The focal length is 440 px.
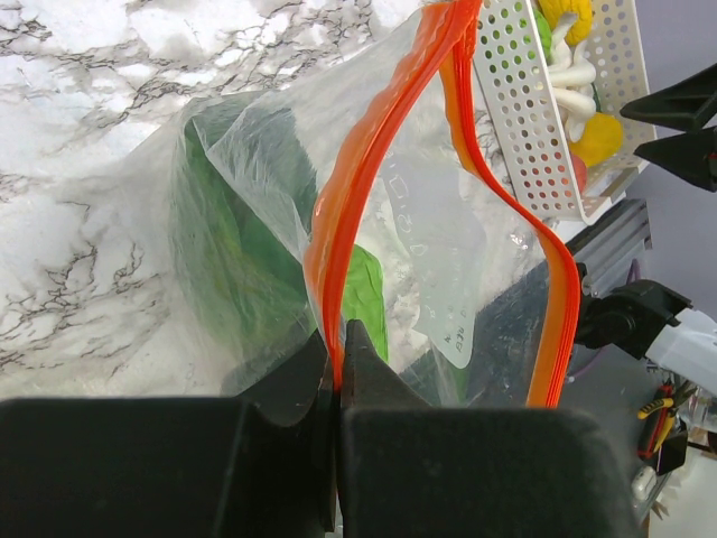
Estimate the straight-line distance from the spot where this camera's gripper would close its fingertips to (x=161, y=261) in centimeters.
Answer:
21.0

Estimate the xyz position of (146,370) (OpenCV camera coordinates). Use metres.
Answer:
(-0.152, 0.068, 0.307)

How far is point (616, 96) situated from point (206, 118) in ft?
1.728

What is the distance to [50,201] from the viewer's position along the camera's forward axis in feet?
0.880

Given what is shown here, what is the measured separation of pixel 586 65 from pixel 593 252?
0.965ft

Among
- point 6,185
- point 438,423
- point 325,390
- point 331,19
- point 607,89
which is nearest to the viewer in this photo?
point 438,423

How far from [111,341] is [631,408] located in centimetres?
82.2

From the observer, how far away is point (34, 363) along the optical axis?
0.269 meters

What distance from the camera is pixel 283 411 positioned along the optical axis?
71 millimetres

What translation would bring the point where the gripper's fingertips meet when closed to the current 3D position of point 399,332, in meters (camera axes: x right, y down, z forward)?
(0.044, 0.039, 0.293)

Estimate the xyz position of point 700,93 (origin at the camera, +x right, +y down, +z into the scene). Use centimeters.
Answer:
(30.0, -16.0, 38.3)

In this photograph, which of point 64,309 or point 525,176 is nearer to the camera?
point 64,309

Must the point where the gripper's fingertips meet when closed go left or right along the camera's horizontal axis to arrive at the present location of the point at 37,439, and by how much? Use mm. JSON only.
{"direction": "left", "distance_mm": 17}

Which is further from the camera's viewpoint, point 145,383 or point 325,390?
point 145,383

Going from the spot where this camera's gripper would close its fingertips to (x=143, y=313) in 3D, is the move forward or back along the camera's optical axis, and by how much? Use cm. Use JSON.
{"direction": "forward", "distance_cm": 15.5}

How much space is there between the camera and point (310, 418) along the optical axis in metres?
0.068

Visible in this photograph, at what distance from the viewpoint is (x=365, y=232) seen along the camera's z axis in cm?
40.8

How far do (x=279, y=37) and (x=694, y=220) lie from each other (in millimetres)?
690

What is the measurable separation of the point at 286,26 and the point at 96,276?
0.238 metres

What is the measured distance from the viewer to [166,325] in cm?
31.3

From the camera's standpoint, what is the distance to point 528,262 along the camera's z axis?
560 millimetres

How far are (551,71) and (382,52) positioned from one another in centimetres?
19.0

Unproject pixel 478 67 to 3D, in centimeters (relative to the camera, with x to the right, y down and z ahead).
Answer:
(12.7, -22.2, 46.9)

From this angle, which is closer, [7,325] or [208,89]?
[7,325]

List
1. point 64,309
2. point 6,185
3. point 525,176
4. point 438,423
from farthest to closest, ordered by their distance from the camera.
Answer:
1. point 525,176
2. point 64,309
3. point 6,185
4. point 438,423

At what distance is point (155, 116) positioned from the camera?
29.8 centimetres

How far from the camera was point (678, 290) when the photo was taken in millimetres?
752
